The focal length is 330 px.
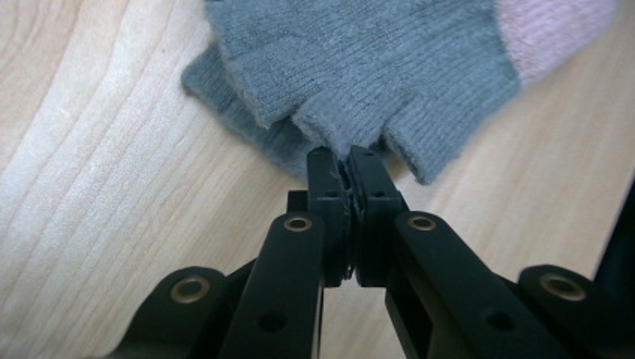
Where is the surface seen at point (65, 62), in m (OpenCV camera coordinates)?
(-0.099, -0.046, 0.126)

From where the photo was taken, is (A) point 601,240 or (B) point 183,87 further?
(A) point 601,240

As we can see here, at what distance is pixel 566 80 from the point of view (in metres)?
0.17

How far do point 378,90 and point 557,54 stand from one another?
91 mm

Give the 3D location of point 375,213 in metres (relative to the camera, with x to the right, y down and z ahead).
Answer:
(0.015, 0.008, 0.083)

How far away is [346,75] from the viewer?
12.3 centimetres

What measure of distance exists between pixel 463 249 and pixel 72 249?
0.431 ft

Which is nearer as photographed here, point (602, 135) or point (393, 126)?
point (393, 126)

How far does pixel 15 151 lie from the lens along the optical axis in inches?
4.69

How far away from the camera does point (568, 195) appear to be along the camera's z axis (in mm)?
159

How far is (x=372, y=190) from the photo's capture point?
0.09 meters

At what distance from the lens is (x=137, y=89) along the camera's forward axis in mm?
129

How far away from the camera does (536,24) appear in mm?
144

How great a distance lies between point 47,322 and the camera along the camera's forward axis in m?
0.12

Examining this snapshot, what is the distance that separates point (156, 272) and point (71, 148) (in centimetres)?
5.7

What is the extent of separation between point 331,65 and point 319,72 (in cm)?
1.1

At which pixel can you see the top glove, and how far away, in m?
(360, 60), 0.134 m

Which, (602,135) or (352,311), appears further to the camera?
(602,135)
